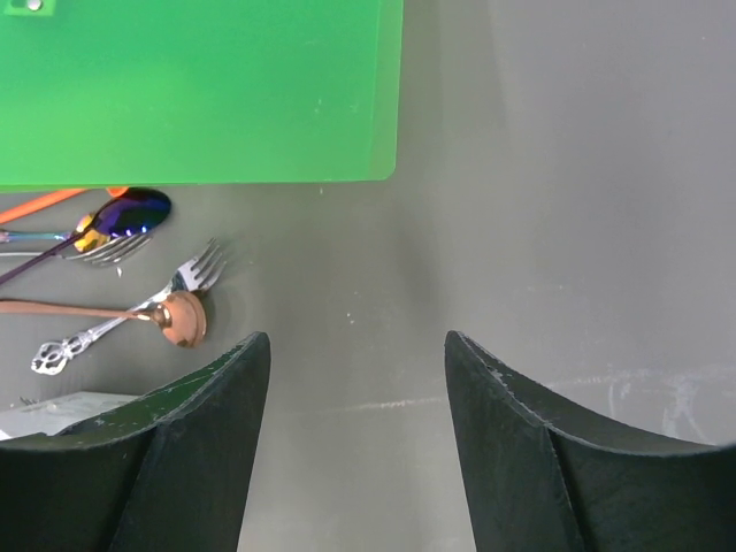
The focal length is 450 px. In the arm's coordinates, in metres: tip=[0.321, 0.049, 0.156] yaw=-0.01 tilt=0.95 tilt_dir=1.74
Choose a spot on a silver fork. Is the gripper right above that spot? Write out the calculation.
Silver fork: at (198, 275)
Where the gripper would land: (414, 324)
Offset right in the picture ≈ -0.151 m
Offset up in the picture ≈ 0.033 m
Picture right, in the arm's axes = (cos(yaw), sin(yaw)) = (cos(-0.01), sin(-0.01)) = (1.000, -0.010)
Picture up, in the arm's axes = (-sin(yaw), cos(yaw)) = (0.010, 1.000)
Move = offset right × picture right + offset up × picture up = -0.151 × (1.000, -0.010) + 0.033 × (0.010, 1.000) = (-0.151, 0.035) m
Target = tip + move = (0.321, 0.049) + (-0.151, 0.035) = (0.170, 0.084) m
Length of the move = √((-0.151)² + 0.035²) = 0.155 m
Lined up (within 0.02 m)? 0.155 ≥ 0.02, so no
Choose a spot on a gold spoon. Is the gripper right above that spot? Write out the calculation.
Gold spoon: at (179, 316)
Where the gripper would land: (414, 324)
Offset right in the picture ≈ -0.153 m
Offset up in the picture ≈ 0.004 m
Picture right, in the arm's axes = (cos(yaw), sin(yaw)) = (cos(-0.01), sin(-0.01)) = (1.000, -0.010)
Picture up, in the arm's axes = (-sin(yaw), cos(yaw)) = (0.010, 1.000)
Move = offset right × picture right + offset up × picture up = -0.153 × (1.000, -0.010) + 0.004 × (0.010, 1.000) = (-0.153, 0.006) m
Target = tip + move = (0.321, 0.049) + (-0.153, 0.006) = (0.168, 0.055) m
Length of the move = √((-0.153)² + 0.006²) = 0.153 m
Lined up (within 0.02 m)? 0.153 ≥ 0.02, so no
